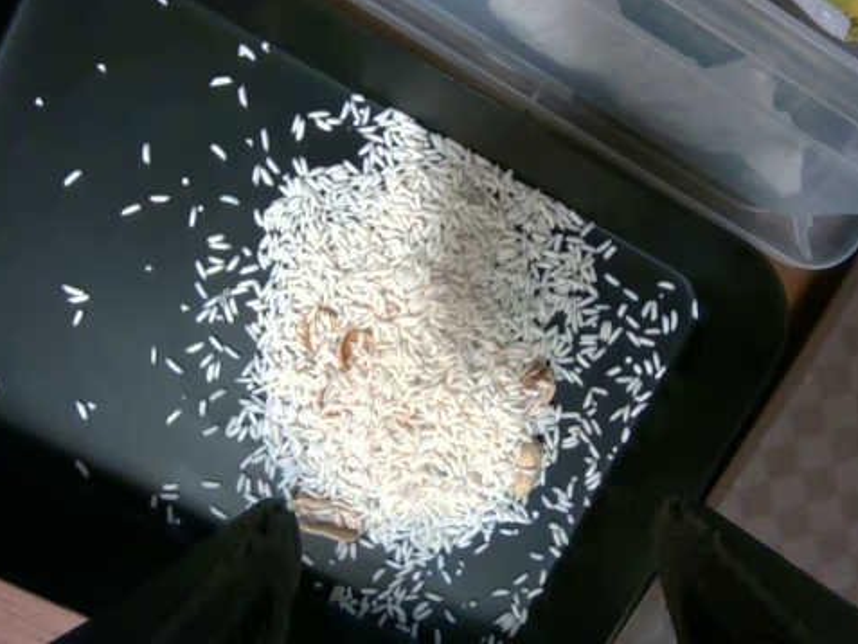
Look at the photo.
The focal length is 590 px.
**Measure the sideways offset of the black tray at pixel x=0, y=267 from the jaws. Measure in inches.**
My estimate is 6.2 inches to the left.

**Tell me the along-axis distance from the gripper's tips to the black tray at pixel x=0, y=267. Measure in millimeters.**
Estimated 112 millimeters.

